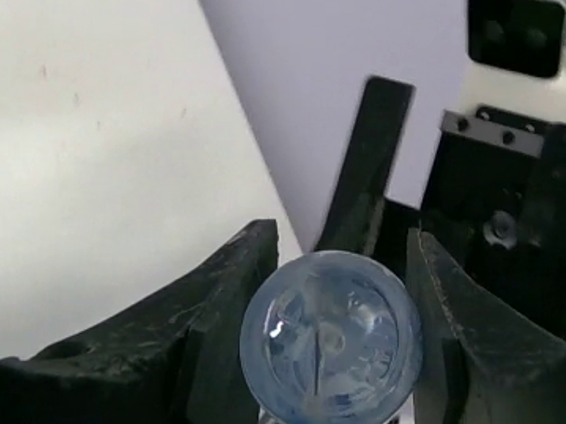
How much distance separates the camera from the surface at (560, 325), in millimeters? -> 245 millimeters.
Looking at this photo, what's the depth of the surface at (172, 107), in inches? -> 27.4 inches.
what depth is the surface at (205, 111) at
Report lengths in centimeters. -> 74.8 centimeters.
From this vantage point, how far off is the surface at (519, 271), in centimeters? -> 25.2 centimeters.
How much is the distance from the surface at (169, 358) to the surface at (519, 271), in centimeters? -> 21.0 centimeters.
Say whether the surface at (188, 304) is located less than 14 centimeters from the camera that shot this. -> Yes.
